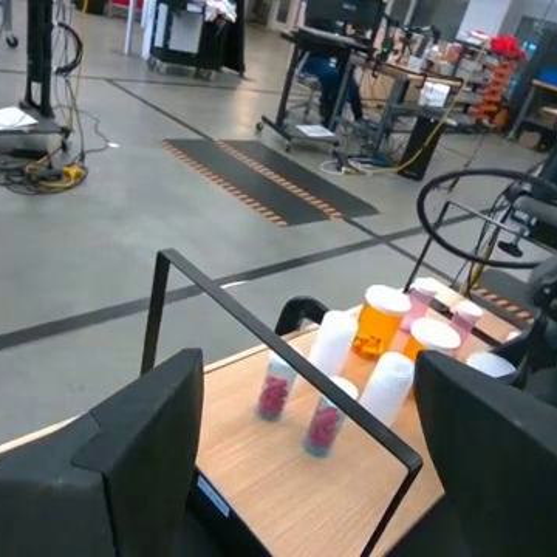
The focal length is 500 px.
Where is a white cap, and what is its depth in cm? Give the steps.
Pixel: (387, 299)
Opposite edges: (366, 292), (410, 307)
Size in pixels = √((410 − 366)² + (307 − 292)²) = 46 px
True size ≈ 4.5 cm
Depth = focal length × true size / size in pixels = 500 × 4.5 / 46 = 48.9 cm
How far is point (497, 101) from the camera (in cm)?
468.8
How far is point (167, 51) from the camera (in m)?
5.204
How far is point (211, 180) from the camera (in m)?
3.300
